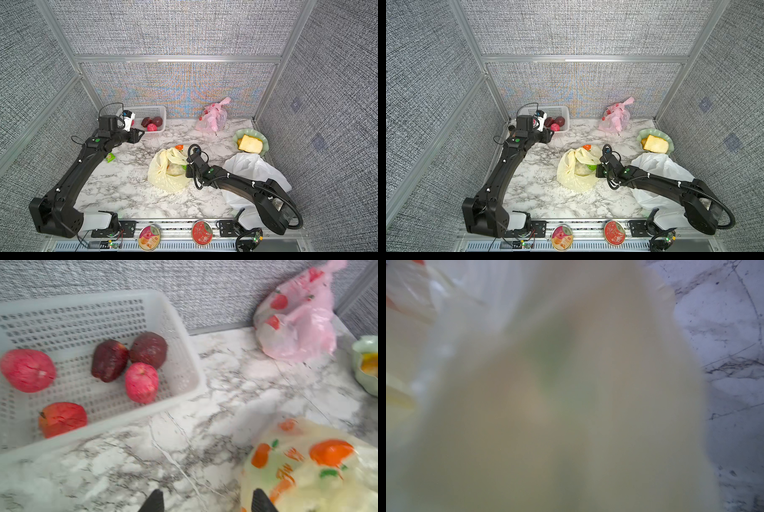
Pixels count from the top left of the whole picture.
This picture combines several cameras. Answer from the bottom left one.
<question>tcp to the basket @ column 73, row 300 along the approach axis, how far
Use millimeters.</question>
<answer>314 millimeters.</answer>
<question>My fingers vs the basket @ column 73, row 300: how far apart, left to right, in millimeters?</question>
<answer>244 millimeters to the left.</answer>
